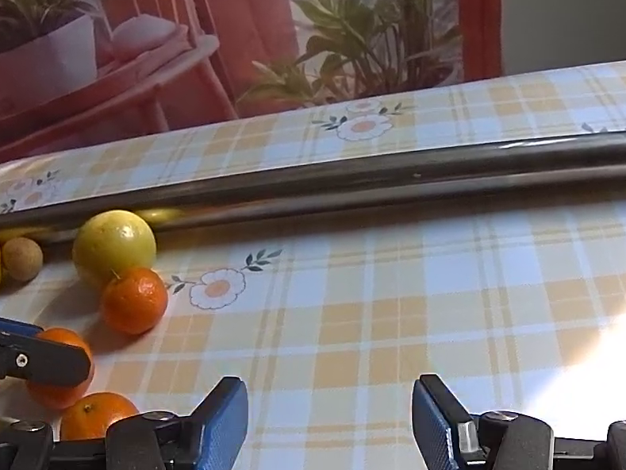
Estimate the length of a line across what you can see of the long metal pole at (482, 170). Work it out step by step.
Physical span ~ 2.7 cm
Edge pixels: (480, 144), (485, 194)
Apparent span = sqrt((485 - 480)**2 + (194 - 144)**2) = 50 px
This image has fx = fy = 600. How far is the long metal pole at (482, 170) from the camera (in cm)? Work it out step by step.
Depth = focal length * physical span / apparent span = 600 * 2.7 / 50 = 32.4 cm
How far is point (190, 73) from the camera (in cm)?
74.0
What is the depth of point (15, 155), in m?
0.67
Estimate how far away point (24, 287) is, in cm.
34.5
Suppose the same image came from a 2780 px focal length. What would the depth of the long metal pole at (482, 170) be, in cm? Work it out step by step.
Depth = focal length * physical span / apparent span = 2780 * 2.7 / 50 = 150.1 cm
